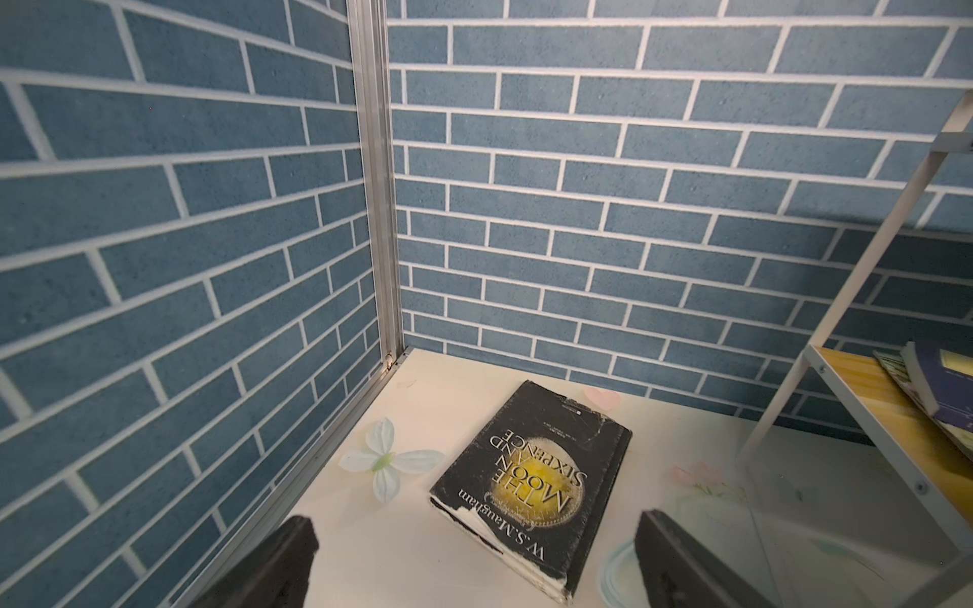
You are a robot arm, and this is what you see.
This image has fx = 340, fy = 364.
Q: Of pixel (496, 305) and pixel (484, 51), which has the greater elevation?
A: pixel (484, 51)
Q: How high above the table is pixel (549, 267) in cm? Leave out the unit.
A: 16.6
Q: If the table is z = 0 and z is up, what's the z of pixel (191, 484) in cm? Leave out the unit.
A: 3.6
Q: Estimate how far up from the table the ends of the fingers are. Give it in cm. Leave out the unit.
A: 23.5
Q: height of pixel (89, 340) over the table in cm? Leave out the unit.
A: 19.3
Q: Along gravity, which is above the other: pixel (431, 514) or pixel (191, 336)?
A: pixel (191, 336)
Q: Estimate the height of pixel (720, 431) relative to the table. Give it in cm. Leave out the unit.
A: 0.0
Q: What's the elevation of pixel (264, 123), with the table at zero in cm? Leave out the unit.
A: 32.0
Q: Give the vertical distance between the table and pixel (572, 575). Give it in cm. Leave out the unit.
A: 1.6
